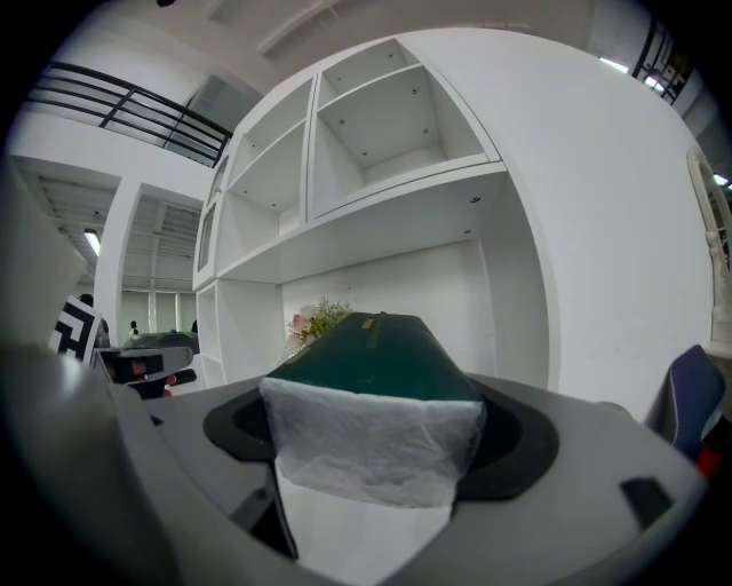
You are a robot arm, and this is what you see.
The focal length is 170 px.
Measured from the camera, the farther of the surface at [276, 260] and the surface at [301, 189] is the surface at [276, 260].
Of the pair the surface at [474, 226] and the surface at [302, 402], the one farther out is the surface at [474, 226].
The segment joining the surface at [416, 254] and the surface at [301, 189] has a length of 11.8 inches.
Taking depth into account, the surface at [302, 402] and the surface at [474, 226] are 14.5 inches apart.
From the camera, the surface at [416, 254] is more distant than the surface at [327, 177] by 4.8 inches.
The surface at [484, 190] lies at roughly 7.1 inches from the camera.
